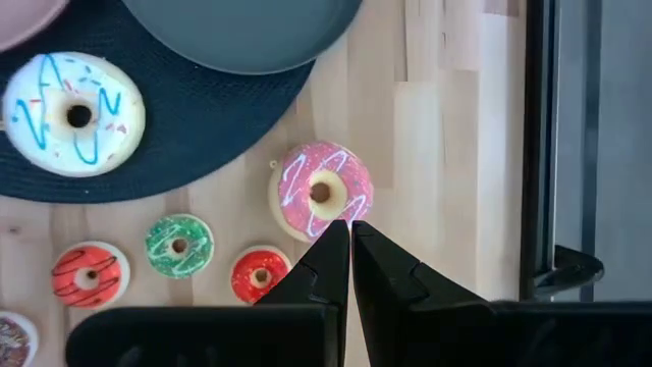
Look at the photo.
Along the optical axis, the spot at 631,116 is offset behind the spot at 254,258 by 1.290 m.
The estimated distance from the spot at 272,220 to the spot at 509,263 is 0.244 m.
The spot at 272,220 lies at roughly 0.280 m from the camera.
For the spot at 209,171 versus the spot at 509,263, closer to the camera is the spot at 209,171.
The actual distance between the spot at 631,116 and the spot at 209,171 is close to 2.030 m.
